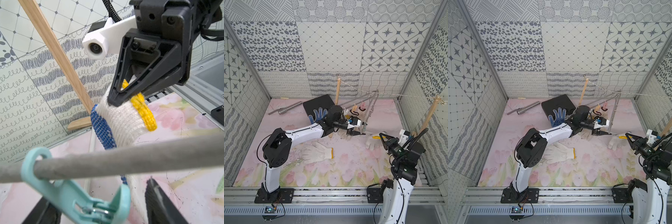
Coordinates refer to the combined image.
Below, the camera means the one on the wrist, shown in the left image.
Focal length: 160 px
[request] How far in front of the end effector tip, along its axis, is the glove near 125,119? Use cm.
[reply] 5.3 centimeters more.
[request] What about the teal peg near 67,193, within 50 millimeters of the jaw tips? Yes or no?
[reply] yes
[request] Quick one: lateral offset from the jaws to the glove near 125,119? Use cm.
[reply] Probably 1.9 centimeters to the right.
